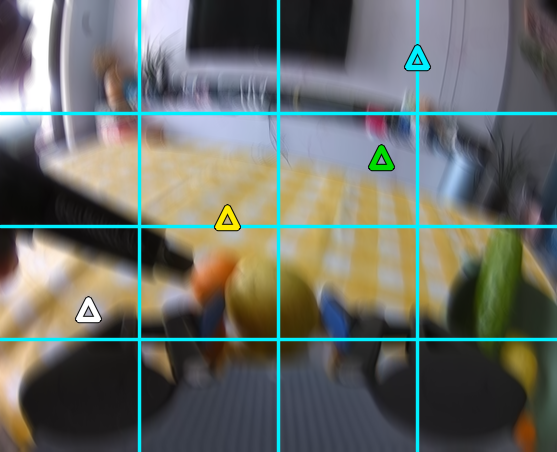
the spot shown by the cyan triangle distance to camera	1.3 m
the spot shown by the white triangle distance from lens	0.2 m
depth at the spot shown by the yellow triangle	0.3 m
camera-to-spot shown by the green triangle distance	1.5 m
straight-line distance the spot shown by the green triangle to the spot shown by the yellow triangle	1.5 m
